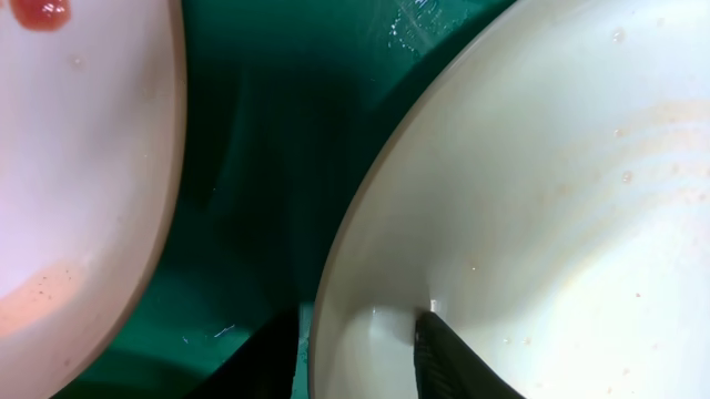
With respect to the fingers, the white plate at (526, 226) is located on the right.
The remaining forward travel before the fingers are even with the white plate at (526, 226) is 1.0 cm.
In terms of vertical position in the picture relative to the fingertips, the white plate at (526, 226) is further up.
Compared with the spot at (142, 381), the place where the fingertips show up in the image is higher.
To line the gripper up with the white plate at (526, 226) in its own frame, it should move 4.5 cm right and 2.5 cm up.
